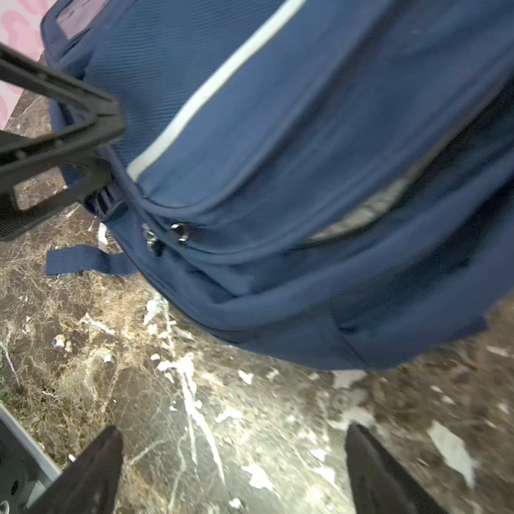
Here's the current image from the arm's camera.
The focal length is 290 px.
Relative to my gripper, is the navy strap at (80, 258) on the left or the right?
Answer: Left
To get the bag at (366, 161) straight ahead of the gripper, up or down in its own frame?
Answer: Up
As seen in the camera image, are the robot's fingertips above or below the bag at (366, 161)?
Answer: Below
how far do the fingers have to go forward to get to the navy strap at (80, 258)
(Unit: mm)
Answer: About 203 millimeters
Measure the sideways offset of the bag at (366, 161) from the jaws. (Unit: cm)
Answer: Right by 5.3 centimeters
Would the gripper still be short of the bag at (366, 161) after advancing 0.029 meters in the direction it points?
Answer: Yes
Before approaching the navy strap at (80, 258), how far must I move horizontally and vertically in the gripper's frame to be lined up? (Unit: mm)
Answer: Left by 150 millimeters; down by 46 millimeters
